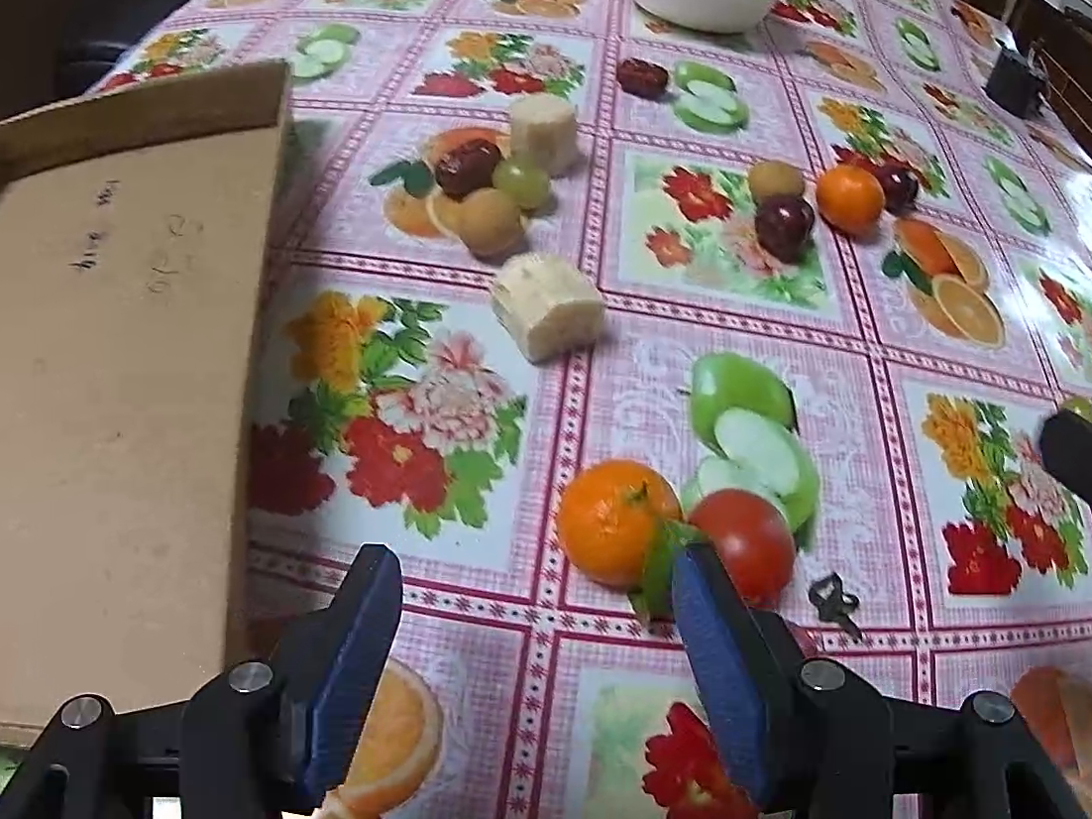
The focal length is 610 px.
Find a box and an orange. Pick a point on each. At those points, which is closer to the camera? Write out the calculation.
Box: at (61, 384), depth ≈ 17.7 cm
Orange: at (616, 523), depth ≈ 15.1 cm
Compare the depths: 15.1 < 17.7
Closer to the camera: orange
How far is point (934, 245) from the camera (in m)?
0.275
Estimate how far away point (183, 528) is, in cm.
15.7
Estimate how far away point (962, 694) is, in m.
0.146
